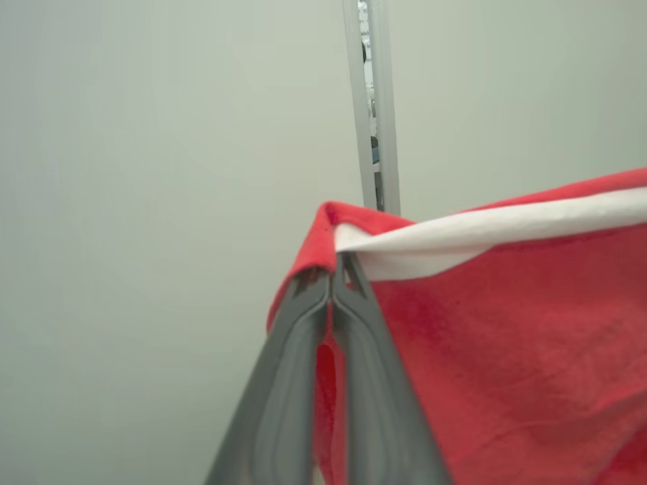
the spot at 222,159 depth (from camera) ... 0.600 meters
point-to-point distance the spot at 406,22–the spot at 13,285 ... 0.873 meters
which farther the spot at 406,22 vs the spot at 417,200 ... the spot at 417,200
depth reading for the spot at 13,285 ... 0.567 meters
